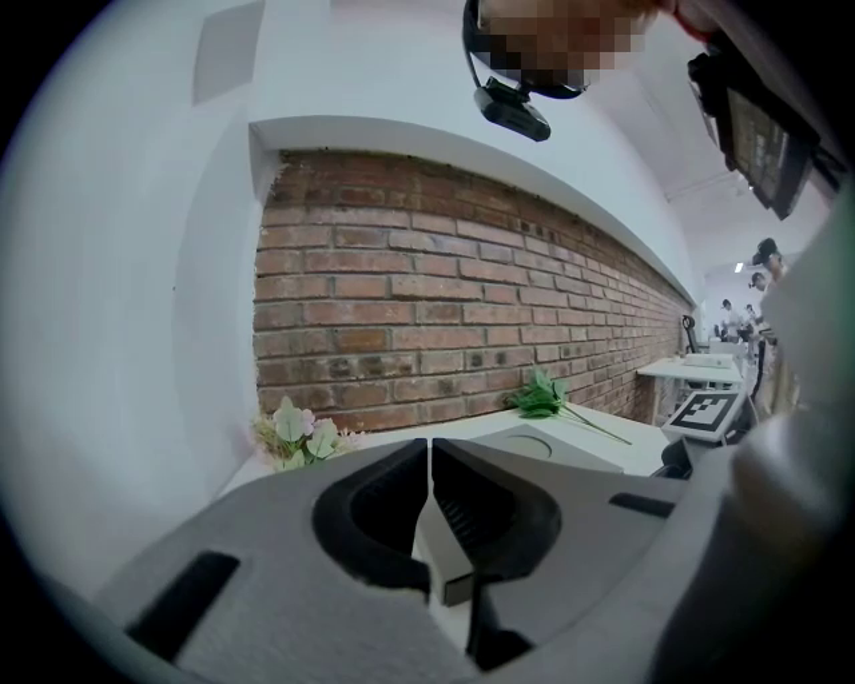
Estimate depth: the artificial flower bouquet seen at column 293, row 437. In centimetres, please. 25.3 cm
